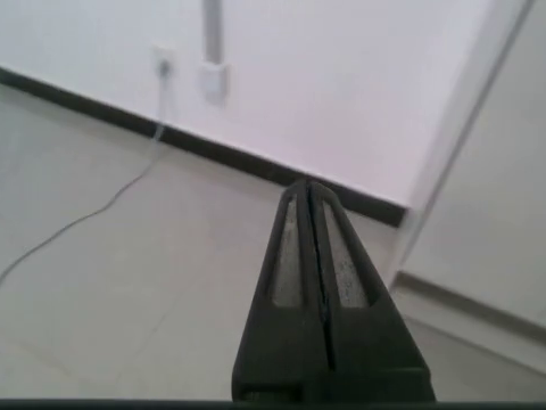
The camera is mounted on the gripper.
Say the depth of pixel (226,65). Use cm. I'd estimate 70.8 centimeters.
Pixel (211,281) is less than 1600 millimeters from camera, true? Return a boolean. true
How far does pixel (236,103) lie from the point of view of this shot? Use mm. Maybe 751 millimeters.
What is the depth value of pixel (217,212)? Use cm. Roughly 76.3 centimeters from the viewpoint.
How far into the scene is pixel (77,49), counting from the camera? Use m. Around 0.837 meters.
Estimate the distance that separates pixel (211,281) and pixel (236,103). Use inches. That's roughly 14.0 inches.
